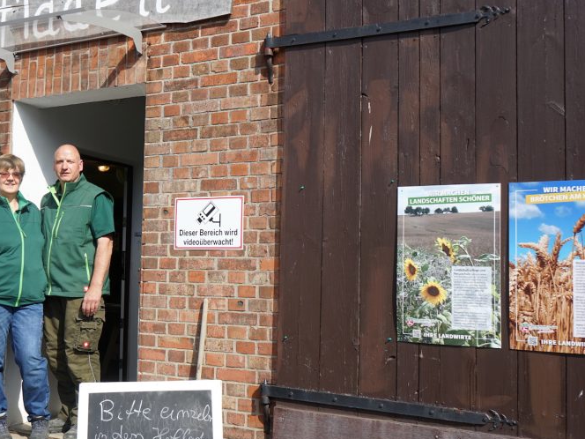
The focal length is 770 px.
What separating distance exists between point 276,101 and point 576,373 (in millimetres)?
2141

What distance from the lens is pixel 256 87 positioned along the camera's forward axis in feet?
15.0

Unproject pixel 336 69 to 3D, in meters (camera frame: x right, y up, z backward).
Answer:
(0.24, 0.83, -4.31)

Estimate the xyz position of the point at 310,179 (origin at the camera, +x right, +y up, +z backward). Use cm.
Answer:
(10, 22, -429)

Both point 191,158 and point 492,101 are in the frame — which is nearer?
point 492,101

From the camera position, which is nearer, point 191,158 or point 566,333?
point 566,333

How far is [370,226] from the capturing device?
4127mm

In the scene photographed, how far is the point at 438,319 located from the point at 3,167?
9.36 ft

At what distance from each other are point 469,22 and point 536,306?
1.45 metres

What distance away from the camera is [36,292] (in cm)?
477

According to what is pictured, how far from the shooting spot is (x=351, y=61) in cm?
428

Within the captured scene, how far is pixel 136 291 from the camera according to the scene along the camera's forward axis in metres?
7.11

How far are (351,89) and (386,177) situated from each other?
534mm

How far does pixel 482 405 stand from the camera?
3.82 m

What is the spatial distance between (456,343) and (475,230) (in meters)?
0.56

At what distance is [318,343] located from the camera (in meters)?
4.21

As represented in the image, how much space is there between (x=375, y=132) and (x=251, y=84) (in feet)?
2.86

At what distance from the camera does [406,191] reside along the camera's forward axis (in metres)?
4.05

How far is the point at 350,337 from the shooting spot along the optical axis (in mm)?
4135

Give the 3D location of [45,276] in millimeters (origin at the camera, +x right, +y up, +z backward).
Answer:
(-1572, -362, -4828)

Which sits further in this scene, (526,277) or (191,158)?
(191,158)
